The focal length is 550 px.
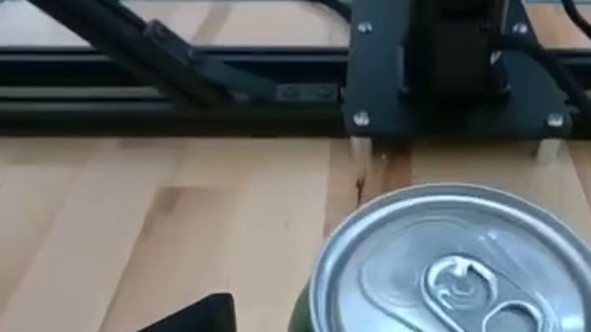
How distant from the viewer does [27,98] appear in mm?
359

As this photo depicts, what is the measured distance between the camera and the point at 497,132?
28.5 cm

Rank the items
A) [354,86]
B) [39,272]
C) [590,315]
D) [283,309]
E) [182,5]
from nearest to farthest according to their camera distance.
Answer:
1. [590,315]
2. [283,309]
3. [39,272]
4. [354,86]
5. [182,5]

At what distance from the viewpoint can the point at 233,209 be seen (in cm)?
29.3

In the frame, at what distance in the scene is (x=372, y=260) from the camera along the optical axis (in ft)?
0.334

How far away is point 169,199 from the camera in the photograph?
305 millimetres

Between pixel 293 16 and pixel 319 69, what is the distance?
0.111 m

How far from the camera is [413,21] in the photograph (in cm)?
29.7

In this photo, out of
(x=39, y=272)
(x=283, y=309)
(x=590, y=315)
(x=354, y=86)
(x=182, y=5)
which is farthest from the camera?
(x=182, y=5)

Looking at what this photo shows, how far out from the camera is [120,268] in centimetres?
27.0

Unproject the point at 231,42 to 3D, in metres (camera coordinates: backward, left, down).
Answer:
(-0.431, 0.045, -0.091)

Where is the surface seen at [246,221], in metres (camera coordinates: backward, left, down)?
(-0.285, 0.024, 0.029)

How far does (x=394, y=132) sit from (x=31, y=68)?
24.6 centimetres

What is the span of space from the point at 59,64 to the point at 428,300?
1.152 feet

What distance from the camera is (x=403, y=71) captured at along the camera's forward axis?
0.322 metres

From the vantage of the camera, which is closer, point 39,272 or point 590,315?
point 590,315

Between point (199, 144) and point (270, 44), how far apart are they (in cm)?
12.2

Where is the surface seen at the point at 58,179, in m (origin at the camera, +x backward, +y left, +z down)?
(-0.327, 0.129, 0.009)

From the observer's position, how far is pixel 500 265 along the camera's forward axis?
98 mm

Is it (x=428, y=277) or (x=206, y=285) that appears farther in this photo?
(x=206, y=285)

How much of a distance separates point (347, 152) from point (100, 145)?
14.8 centimetres

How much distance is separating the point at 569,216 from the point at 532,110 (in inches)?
2.54

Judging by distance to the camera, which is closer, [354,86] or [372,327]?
[372,327]
